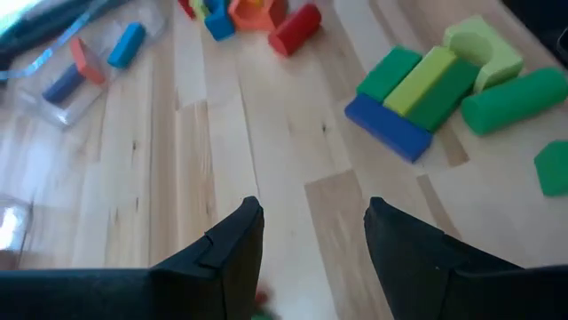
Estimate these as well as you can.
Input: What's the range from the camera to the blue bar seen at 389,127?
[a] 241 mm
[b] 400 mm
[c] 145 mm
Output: a
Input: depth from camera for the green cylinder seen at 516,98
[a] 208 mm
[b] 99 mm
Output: a
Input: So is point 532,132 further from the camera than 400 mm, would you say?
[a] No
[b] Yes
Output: a
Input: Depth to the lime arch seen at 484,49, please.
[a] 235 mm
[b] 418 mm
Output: a
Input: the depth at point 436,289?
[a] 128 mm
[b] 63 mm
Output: b
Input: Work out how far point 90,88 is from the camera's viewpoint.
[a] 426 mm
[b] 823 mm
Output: a
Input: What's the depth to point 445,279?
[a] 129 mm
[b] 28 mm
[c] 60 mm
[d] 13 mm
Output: c
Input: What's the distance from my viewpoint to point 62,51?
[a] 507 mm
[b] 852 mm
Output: a
